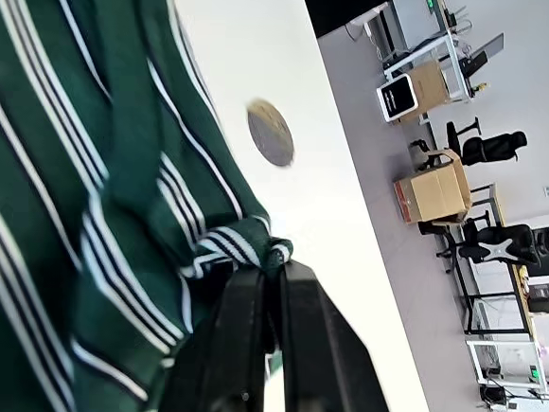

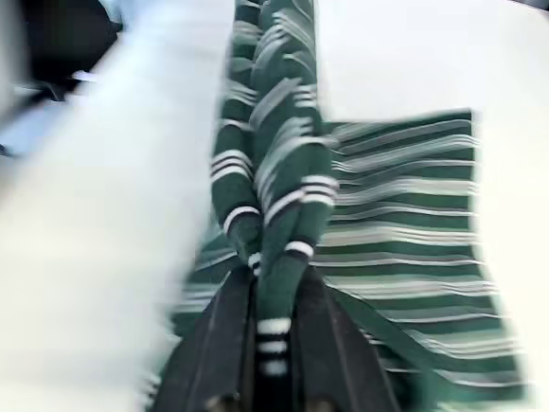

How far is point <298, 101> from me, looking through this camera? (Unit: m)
approximately 0.093 m
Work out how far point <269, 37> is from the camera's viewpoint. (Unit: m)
approximately 0.111 m
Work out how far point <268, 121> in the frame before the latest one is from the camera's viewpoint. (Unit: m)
approximately 0.253 m
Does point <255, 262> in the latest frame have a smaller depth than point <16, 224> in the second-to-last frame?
yes
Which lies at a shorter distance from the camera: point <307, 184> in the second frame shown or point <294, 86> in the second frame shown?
point <307, 184> in the second frame shown
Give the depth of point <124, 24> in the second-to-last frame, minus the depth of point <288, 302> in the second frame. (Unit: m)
0.081 m
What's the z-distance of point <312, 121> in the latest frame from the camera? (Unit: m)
approximately 0.087 m
